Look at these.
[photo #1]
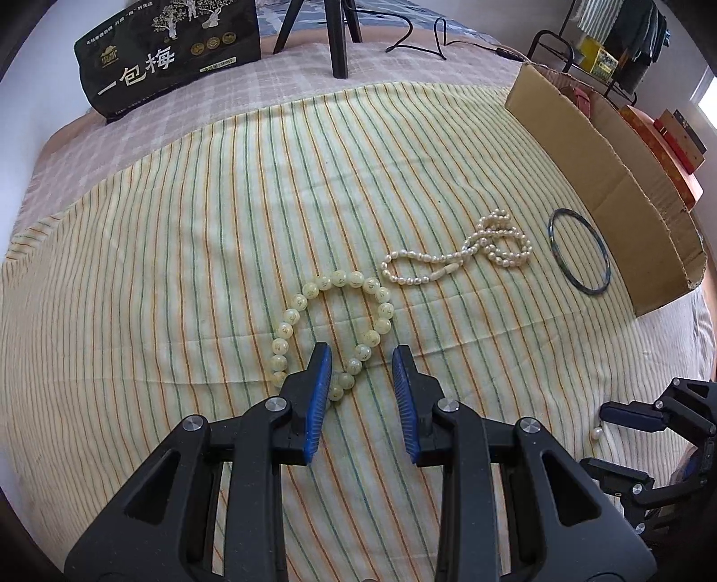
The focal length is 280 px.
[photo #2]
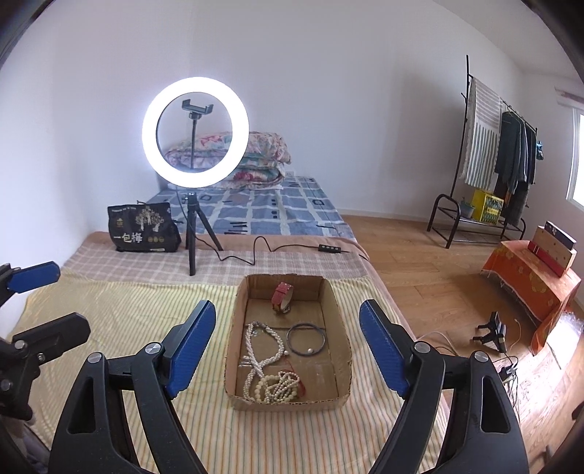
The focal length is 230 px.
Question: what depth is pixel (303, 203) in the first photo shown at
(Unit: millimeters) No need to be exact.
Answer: From where the picture was taken, pixel (303, 203) in the first photo shown is about 148 millimetres away.

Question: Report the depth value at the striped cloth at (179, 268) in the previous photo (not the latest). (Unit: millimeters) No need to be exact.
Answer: The camera depth at the striped cloth at (179, 268) in the previous photo (not the latest) is 127 millimetres.

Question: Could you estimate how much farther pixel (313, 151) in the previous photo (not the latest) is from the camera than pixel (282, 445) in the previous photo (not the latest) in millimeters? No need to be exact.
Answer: Measured from the camera, pixel (313, 151) in the previous photo (not the latest) sits behind pixel (282, 445) in the previous photo (not the latest) by 100 millimetres.

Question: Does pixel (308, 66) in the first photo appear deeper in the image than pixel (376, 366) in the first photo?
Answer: yep

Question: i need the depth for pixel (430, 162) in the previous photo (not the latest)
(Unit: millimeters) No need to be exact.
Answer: The depth of pixel (430, 162) in the previous photo (not the latest) is 172 millimetres.

